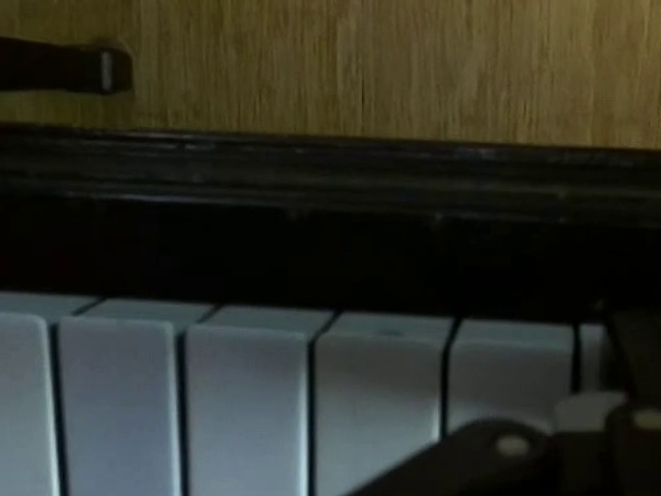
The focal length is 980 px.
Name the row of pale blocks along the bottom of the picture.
White piano-style keys
Need depth of the white keys at (123, 440) from the camera.
7.3 inches.
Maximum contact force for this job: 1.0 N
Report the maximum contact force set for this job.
1.0 N
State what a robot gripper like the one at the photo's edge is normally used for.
It is used for grasping and moving objects.
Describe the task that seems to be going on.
Possibly pressing a piano key
